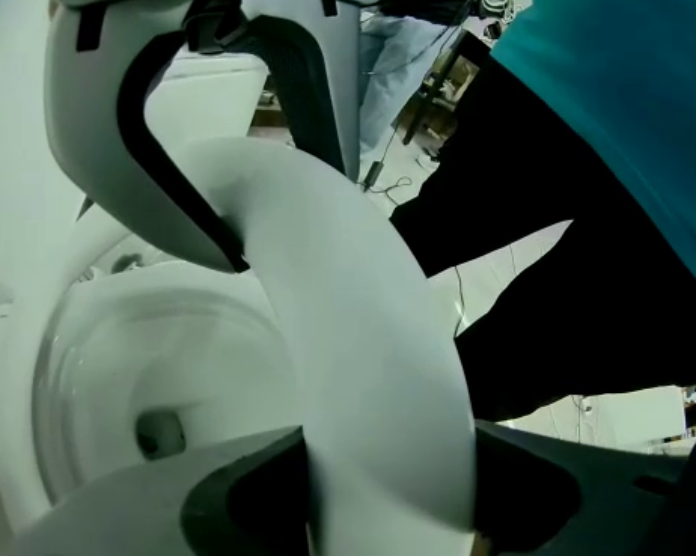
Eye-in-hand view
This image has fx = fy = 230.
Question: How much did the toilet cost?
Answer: Can't tell from the photo

Question: What distance is the surface at column 372, row 418 from the camera at? I need it in inches.
Answer: 2.2 in

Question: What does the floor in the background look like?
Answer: It is a pale floor with some dark cables lying on it.

Question: how far away is the seat @ column 351, row 324 from the camera in this shot
I need it in inches.
Answer: 2.7 in

Question: what depth is the surface at column 324, row 436 at
I need it in inches.
Answer: 2.4 in

Question: the surface at column 586, row 415 further from lens than the surface at column 353, row 368
Answer: Yep

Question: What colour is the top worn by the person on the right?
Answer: Teal blue

